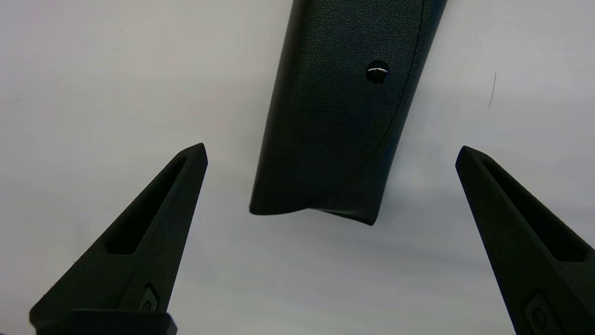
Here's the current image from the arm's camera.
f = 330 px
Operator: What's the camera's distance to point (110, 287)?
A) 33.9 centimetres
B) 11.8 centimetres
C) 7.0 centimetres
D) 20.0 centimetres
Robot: C
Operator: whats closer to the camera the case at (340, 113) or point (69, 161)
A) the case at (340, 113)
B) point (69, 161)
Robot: A
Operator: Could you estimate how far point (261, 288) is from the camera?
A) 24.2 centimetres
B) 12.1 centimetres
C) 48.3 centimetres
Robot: A
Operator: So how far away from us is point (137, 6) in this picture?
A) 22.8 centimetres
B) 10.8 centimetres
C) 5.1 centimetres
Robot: A
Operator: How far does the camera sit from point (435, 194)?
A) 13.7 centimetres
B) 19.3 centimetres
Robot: B
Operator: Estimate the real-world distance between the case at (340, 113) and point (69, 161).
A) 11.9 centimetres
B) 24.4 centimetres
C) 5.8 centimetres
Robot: B
